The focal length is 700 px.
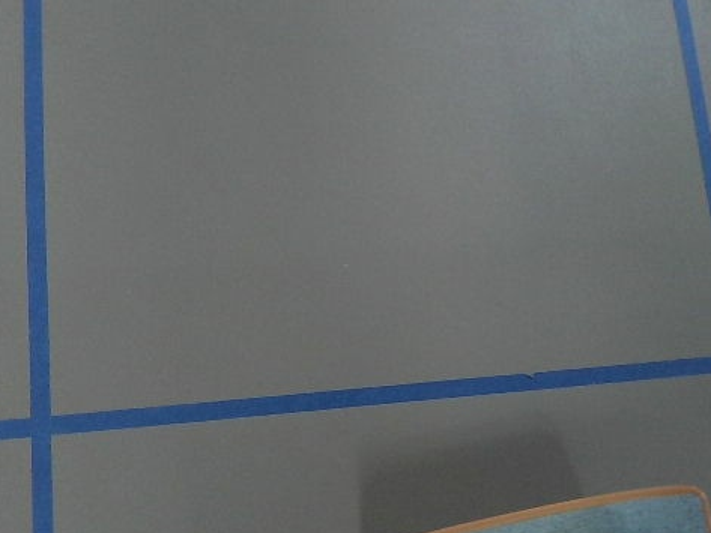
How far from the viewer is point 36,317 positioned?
1.230ft

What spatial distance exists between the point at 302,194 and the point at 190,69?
0.325 ft

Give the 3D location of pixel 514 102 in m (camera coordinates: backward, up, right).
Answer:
(-0.434, 0.101, 0.098)

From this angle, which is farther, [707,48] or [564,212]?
[707,48]

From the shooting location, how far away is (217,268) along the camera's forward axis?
0.392 meters

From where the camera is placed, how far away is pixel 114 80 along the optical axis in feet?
1.324

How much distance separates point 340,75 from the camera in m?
0.422

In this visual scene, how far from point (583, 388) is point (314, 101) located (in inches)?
9.13

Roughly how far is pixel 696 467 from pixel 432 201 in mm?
220

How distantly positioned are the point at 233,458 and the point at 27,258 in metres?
0.157

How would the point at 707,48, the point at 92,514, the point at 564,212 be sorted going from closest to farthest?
1. the point at 92,514
2. the point at 564,212
3. the point at 707,48

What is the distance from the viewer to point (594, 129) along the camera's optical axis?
43.8cm

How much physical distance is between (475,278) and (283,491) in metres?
0.163

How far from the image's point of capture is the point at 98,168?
394 mm

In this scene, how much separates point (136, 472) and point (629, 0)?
41.8 centimetres

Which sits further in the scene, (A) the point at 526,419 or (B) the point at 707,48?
(B) the point at 707,48

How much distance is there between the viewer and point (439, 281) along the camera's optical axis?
408 mm

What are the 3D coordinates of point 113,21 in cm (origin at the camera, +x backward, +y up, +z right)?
(-40.9, 14.3, -14.2)

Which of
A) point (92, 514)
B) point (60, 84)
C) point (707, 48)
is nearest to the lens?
point (92, 514)

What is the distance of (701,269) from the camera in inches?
16.96

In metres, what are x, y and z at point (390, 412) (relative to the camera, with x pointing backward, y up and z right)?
(-0.391, -0.082, 0.019)

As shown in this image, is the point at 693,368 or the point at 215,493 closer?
the point at 215,493

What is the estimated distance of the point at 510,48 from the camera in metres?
0.440
